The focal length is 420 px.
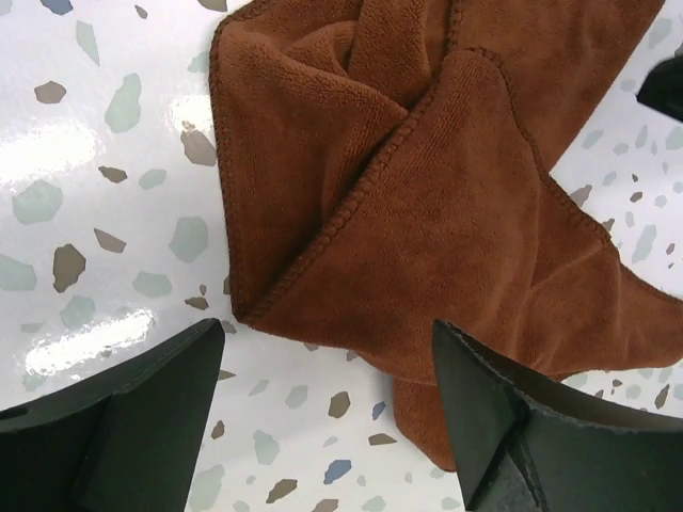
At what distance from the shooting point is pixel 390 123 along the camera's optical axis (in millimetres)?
166

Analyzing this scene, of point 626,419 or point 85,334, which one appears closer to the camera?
point 626,419

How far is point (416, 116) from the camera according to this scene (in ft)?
0.56

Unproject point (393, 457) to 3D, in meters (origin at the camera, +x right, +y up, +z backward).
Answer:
(0.027, -0.118, -0.247)

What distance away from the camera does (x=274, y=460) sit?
222mm

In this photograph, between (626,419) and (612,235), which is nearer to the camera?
(626,419)

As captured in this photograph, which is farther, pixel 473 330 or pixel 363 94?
pixel 473 330

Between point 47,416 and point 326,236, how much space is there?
0.11 metres

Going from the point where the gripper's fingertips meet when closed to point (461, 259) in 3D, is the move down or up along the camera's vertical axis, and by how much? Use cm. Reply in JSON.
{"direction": "up", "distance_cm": 2.4}

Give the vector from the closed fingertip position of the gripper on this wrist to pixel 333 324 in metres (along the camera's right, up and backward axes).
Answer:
(0.001, -0.006, -0.043)

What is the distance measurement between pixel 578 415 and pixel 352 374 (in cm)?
16.6

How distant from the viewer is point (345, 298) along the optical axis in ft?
0.60

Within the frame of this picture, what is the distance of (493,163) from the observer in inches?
7.59

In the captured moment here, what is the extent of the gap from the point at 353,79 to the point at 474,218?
3.14 inches

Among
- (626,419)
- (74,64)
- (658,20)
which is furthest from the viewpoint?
(658,20)

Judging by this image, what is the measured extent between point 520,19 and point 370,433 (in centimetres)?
23.2

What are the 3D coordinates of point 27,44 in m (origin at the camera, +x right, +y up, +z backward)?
(-0.118, 0.079, -0.151)

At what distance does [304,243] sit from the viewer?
19.1 centimetres

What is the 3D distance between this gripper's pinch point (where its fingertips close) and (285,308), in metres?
0.04

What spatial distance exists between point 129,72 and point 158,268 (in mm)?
81

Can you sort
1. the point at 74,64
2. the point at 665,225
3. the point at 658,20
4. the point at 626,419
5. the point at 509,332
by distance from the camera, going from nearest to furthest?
the point at 626,419 < the point at 74,64 < the point at 509,332 < the point at 658,20 < the point at 665,225

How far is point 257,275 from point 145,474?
0.10m

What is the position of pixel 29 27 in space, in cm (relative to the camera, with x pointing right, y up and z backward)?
(-11.6, 8.5, -15.1)

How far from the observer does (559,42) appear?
0.21 metres

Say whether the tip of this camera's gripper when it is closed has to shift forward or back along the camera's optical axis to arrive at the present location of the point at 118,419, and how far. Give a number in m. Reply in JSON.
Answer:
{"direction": "back", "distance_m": 0.069}

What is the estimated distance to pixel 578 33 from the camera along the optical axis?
21.4 cm

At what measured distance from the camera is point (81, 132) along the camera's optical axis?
0.16m
